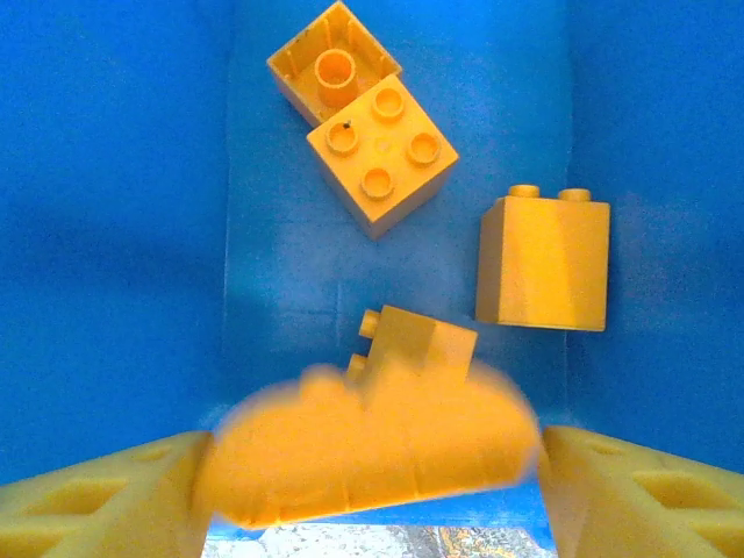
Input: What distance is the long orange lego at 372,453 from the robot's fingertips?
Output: 1.5 centimetres
